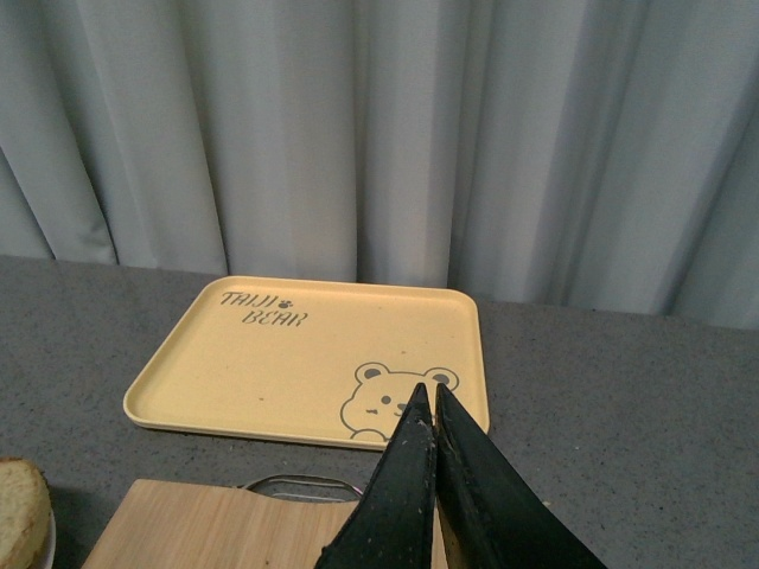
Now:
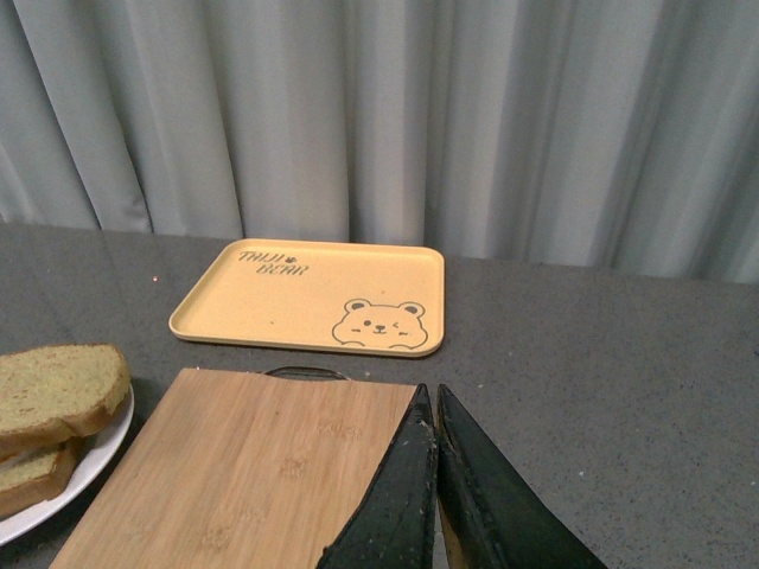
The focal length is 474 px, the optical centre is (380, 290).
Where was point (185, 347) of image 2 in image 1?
[144, 438]
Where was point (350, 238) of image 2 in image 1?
[358, 276]
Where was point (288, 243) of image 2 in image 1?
[283, 282]
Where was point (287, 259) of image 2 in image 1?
[281, 303]
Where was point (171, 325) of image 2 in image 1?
[126, 405]
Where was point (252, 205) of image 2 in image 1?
[237, 235]
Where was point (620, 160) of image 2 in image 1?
[703, 187]
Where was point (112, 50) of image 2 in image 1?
[58, 40]
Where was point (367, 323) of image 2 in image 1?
[385, 399]
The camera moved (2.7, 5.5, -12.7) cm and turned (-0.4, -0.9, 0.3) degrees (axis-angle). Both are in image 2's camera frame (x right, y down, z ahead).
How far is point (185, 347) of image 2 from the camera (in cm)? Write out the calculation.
Same point in image 1: (144, 438)
Lens distortion: small
Corrected for the turn = (144, 438) rotated by (0.4, 0.9, -0.3) degrees = (154, 434)
Disparity in y = 434 − 347 = 87 px
Pixels from centre = 434 − 290 = 144 px
Depth = (focal length × move down − pixels from centre × move ahead) ÷ disparity = (474 × 5.5 − 144 × (-12.7)) ÷ 87 = (2607 − (-1828.8)) ÷ 87 = 4435.8 ÷ 87 = 51.0 cm
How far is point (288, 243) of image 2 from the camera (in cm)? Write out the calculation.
Same point in image 1: (283, 282)
Lens distortion: small
Corrected for the turn = (283, 282) rotated by (0.4, 0.9, -0.3) degrees = (291, 279)
Disparity in y = 279 − 243 = 36 px
Pixels from centre = 279 − 290 = -11 px
Depth = (focal length × move down − pixels from centre × move ahead) ÷ disparity = (474 × 5.5 − (-11) × (-12.7)) ÷ 36 = (2607 − 139.7) ÷ 36 = 2467.3 ÷ 36 = 68.5 cm
